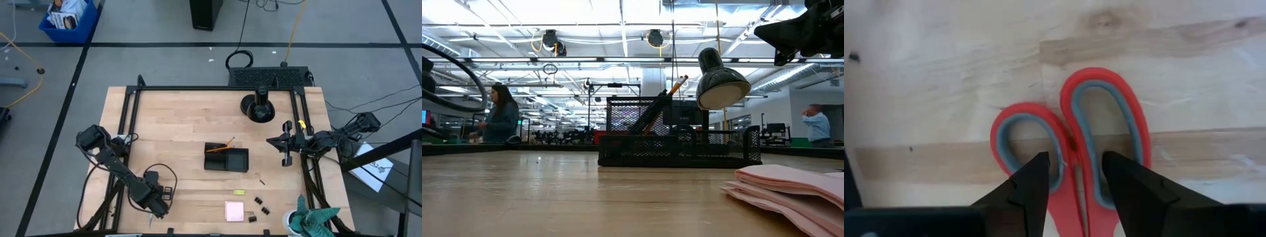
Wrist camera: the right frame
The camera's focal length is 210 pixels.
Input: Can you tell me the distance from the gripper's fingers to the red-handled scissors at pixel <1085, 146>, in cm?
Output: 2.1cm
